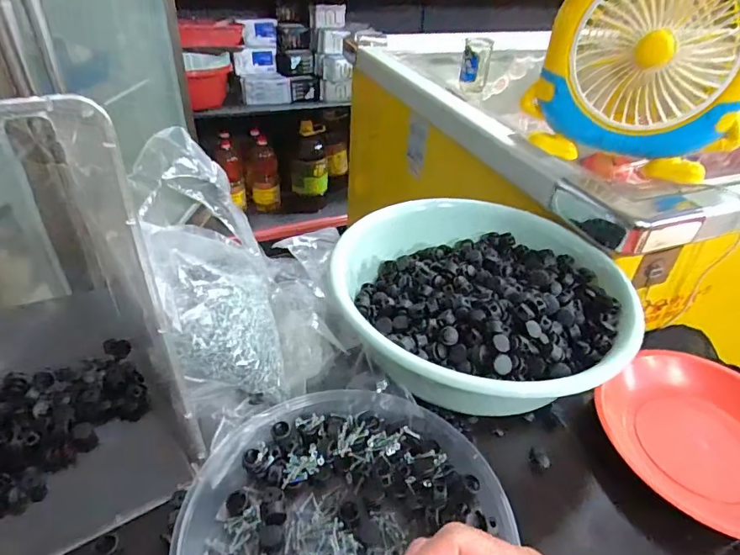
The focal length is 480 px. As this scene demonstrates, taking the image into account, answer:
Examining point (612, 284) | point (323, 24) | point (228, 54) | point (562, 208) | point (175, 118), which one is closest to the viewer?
point (612, 284)

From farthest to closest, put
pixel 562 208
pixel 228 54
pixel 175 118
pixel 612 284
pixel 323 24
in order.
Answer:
pixel 323 24 → pixel 228 54 → pixel 175 118 → pixel 562 208 → pixel 612 284

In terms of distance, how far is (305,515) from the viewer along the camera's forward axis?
1.215 feet

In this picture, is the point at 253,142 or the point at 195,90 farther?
the point at 253,142

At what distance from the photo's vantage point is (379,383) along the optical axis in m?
0.451

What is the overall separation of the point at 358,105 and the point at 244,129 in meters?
0.782

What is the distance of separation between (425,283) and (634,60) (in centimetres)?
38.5

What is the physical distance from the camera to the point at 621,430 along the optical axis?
44.8 centimetres

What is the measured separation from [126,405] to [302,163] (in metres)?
1.622

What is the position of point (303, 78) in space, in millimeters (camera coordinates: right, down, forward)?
(-241, -725, 1741)

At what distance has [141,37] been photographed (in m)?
1.209

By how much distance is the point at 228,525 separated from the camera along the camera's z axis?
0.363 metres

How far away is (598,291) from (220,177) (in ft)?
1.297

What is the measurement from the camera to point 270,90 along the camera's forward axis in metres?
1.702

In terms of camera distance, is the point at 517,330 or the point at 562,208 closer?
the point at 517,330

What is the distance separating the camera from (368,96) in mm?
1237

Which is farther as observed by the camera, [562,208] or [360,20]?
[360,20]

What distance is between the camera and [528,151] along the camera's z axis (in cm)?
64.5

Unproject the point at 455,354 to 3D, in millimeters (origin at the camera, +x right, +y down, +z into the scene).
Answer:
(75, 68, 419)

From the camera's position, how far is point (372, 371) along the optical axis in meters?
0.459

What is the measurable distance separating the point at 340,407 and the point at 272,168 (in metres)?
1.665

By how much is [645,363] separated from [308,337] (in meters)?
0.331

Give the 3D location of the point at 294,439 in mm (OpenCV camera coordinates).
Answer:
(-64, 138, 407)
